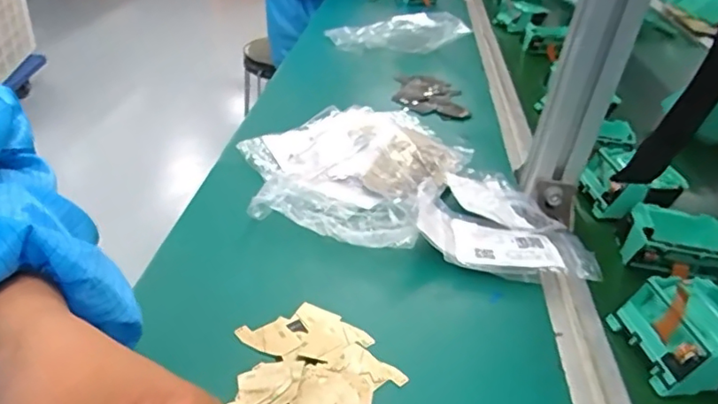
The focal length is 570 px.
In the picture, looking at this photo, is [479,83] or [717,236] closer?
[717,236]

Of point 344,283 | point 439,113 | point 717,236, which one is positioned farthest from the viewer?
point 439,113

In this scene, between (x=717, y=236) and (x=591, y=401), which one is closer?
(x=591, y=401)

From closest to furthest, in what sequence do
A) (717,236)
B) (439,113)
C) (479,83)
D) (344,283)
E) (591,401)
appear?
(591,401) < (344,283) < (717,236) < (439,113) < (479,83)

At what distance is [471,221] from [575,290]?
0.321 ft

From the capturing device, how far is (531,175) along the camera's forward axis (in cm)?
53.1

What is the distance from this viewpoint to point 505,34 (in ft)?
3.59

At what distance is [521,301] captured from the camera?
16.83 inches

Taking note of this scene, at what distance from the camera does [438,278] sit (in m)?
0.44

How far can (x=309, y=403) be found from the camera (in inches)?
12.30

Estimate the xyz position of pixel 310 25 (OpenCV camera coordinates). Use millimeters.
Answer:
(-120, -428, 1392)

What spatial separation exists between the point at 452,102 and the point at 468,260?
0.35 m

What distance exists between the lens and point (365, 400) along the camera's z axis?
0.32 m

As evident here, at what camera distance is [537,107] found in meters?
0.79

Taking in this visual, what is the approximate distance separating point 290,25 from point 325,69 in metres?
0.19

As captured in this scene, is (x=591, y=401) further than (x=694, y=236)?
No

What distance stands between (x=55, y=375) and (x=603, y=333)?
0.37m

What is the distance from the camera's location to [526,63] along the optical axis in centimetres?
102.0

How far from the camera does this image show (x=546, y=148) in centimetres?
52.0

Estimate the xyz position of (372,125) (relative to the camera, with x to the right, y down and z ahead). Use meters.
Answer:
(0.013, -0.078, 0.585)

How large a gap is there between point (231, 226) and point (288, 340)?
0.16 m

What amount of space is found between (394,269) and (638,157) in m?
0.18

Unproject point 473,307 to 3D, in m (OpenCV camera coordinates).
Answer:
(0.084, 0.078, 0.423)
